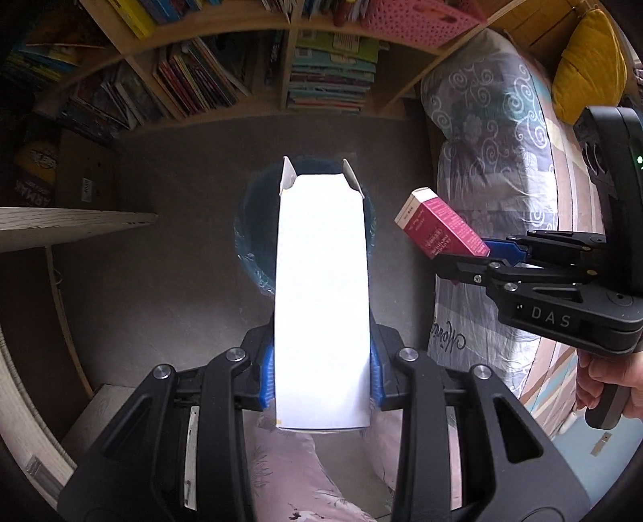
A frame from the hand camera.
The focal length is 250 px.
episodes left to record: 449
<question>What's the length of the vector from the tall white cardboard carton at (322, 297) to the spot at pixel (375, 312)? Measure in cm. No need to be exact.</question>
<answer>70</answer>
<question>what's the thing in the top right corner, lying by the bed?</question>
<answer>a yellow cushion</answer>
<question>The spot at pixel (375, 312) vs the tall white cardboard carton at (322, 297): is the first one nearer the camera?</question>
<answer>Nope</answer>
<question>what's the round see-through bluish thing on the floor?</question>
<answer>it looks like a bin with a plastic liner in it.</answer>
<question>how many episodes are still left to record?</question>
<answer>449 episodes</answer>
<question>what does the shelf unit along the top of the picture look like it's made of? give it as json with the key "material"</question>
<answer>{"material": "wood"}</answer>
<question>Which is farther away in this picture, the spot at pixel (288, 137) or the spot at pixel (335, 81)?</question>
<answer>spot at pixel (288, 137)</answer>
